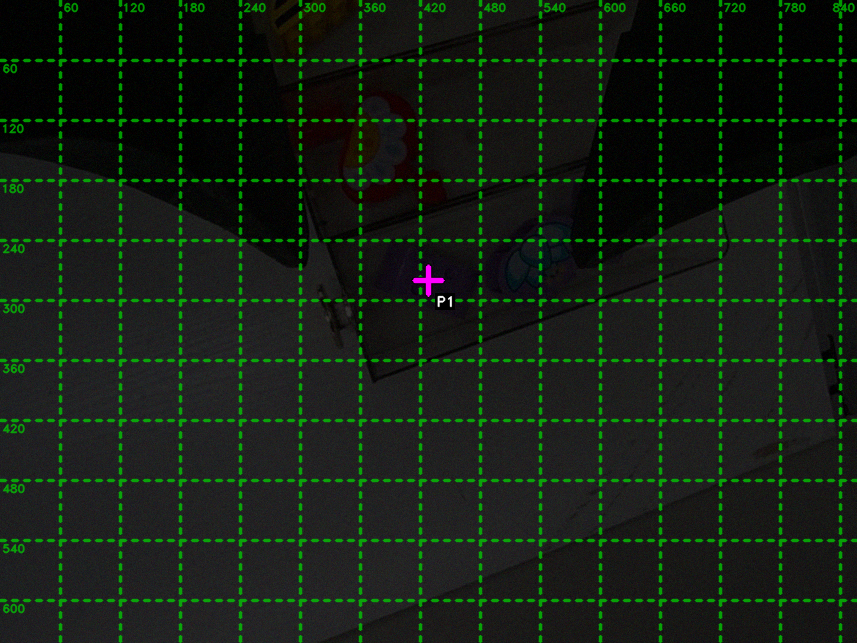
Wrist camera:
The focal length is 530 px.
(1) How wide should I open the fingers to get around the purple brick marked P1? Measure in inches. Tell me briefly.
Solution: Somewhere near 1.3in.
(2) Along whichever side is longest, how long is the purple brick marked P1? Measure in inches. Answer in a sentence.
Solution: It comes to about 2.4in.
